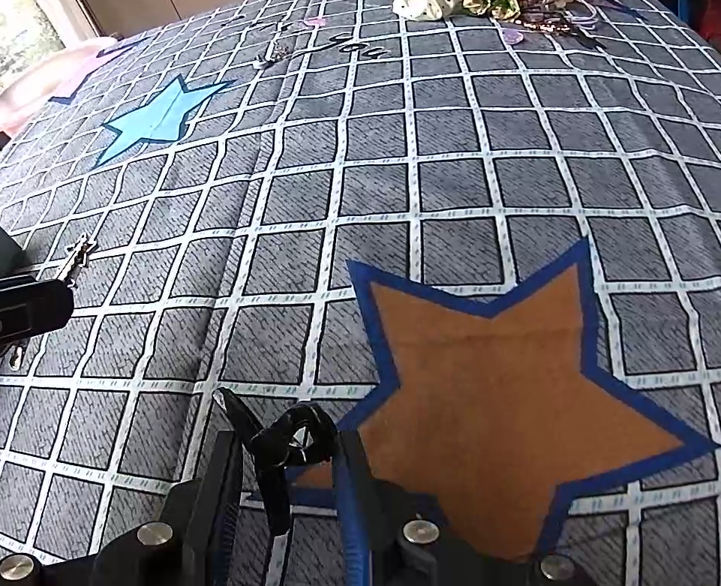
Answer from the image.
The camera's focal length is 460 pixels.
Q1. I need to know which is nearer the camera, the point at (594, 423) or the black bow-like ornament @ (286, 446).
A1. Of the point at (594, 423) and the black bow-like ornament @ (286, 446), nearest the camera position is the black bow-like ornament @ (286, 446).

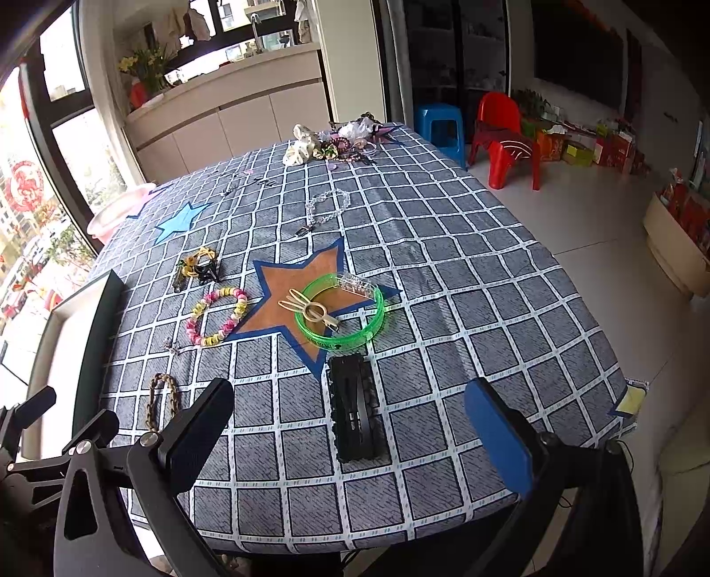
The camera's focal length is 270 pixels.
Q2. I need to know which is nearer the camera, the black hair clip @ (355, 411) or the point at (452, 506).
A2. Of the black hair clip @ (355, 411) and the point at (452, 506), nearest the camera position is the point at (452, 506).

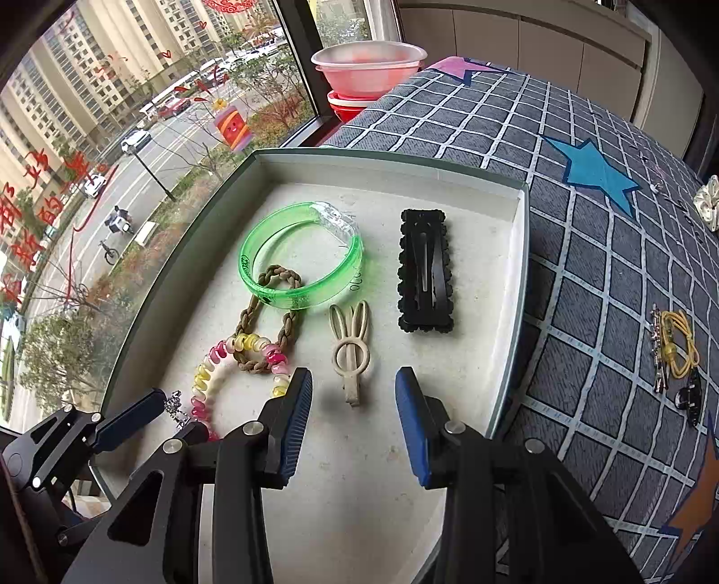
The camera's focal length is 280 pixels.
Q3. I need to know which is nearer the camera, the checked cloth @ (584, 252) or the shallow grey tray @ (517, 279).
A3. Of the checked cloth @ (584, 252) and the shallow grey tray @ (517, 279), nearest the camera position is the shallow grey tray.

